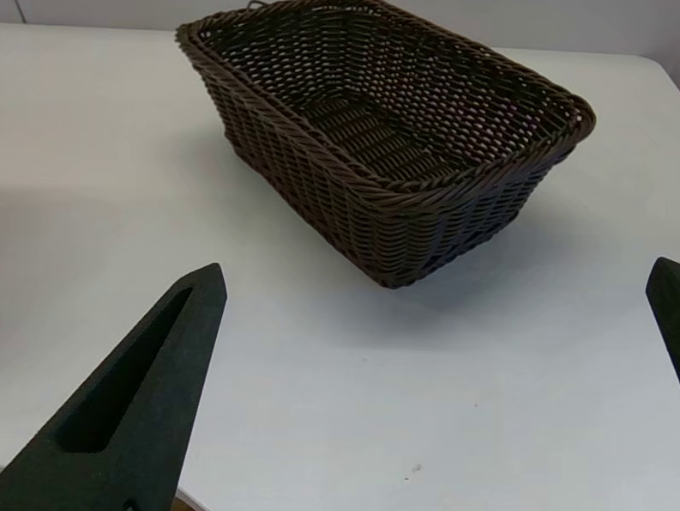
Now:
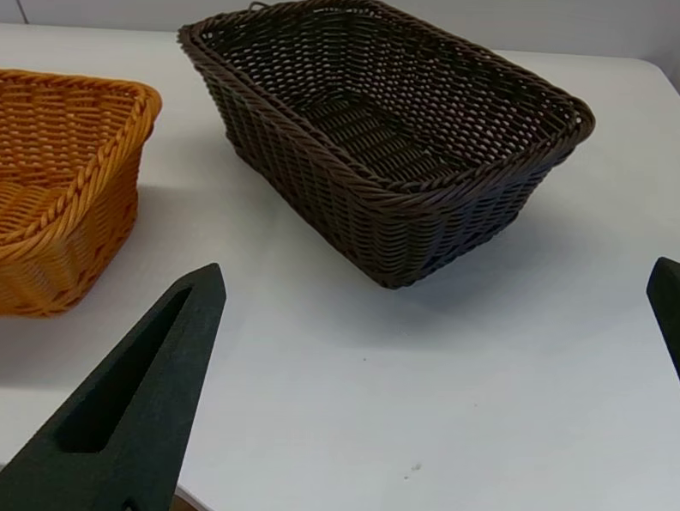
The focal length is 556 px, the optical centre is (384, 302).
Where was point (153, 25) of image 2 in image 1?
[151, 24]
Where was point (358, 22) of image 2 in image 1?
[356, 20]
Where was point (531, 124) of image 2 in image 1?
[531, 122]
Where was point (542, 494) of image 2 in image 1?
[542, 495]
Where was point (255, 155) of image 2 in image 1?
[255, 155]
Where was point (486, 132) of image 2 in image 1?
[486, 130]
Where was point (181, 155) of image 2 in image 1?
[179, 155]
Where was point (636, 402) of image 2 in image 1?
[637, 402]
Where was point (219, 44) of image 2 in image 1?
[217, 43]
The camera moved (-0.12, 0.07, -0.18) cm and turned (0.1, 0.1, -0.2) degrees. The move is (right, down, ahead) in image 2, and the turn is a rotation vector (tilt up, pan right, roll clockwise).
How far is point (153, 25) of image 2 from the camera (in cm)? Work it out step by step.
In image 1: (151, 24)
Lens distortion: small
With the camera's turn undone = (151, 24) rotated by (-0.1, -0.1, 0.2) degrees = (151, 24)
Parallax in x = 151 - 153 = -2 px, too small to triangulate
Estimated depth ≈ 67.6 cm
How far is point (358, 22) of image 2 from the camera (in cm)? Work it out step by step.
In image 1: (356, 20)
Lens distortion: small
With the camera's turn undone = (356, 20) rotated by (-0.1, -0.1, 0.2) degrees = (356, 21)
Parallax in x = 356 - 358 = -2 px, too small to triangulate
Estimated depth ≈ 50.9 cm
